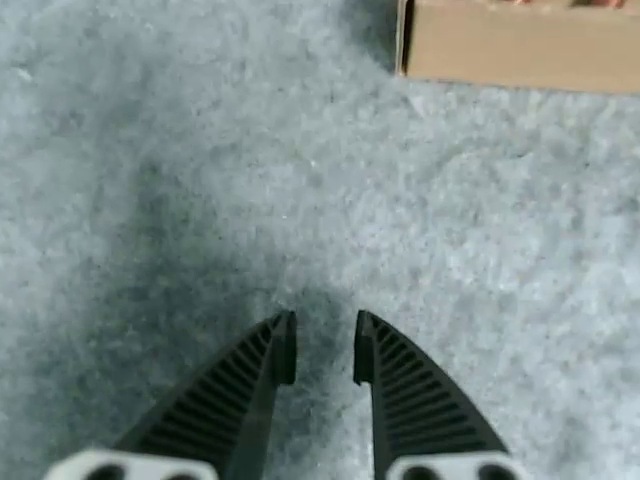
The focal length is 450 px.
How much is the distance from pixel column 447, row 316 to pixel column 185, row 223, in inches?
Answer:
approximately 3.5 inches
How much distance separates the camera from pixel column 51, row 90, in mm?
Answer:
approximately 163 millimetres
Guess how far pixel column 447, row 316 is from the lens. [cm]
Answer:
approximately 13.4 centimetres
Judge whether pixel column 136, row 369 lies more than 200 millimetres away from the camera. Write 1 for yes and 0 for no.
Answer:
0
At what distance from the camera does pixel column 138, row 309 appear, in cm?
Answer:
approximately 14.3 centimetres
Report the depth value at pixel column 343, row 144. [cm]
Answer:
approximately 14.9 centimetres
